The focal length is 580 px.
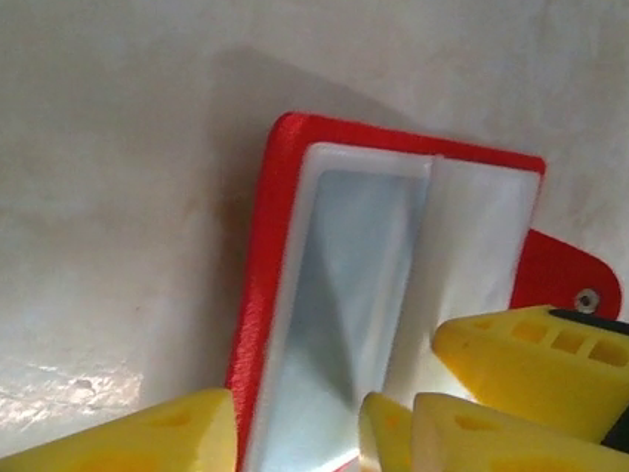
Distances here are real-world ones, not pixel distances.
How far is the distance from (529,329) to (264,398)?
9.2 centimetres

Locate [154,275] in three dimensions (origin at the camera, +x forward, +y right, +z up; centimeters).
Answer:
(12.7, -3.5, -0.9)

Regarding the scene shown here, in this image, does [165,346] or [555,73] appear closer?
[165,346]

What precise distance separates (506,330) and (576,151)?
4.57 inches

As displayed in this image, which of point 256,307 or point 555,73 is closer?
point 256,307

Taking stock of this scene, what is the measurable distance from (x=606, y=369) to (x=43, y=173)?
0.491ft

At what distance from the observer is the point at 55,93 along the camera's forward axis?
0.102 m

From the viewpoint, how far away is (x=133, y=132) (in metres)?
0.114

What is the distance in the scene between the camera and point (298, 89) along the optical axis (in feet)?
0.459

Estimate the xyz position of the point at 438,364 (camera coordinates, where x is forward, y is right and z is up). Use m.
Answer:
(0.202, 0.043, -0.044)

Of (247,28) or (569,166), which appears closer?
(247,28)

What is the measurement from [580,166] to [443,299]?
12.0 cm

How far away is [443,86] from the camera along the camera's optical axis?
0.586 feet

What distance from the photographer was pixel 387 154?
6.11 inches

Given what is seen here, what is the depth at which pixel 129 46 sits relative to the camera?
10.9 centimetres

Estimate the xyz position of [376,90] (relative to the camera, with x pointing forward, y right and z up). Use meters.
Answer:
(0.159, 0.017, 0.040)

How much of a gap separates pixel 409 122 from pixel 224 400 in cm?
11.1

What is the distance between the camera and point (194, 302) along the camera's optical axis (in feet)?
0.448

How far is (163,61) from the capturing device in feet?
0.375

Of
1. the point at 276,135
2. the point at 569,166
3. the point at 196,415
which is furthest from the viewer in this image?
the point at 569,166

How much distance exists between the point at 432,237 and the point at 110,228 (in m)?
0.102

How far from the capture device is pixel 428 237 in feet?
0.595

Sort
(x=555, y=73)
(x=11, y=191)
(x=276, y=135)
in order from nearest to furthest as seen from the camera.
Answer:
1. (x=11, y=191)
2. (x=276, y=135)
3. (x=555, y=73)
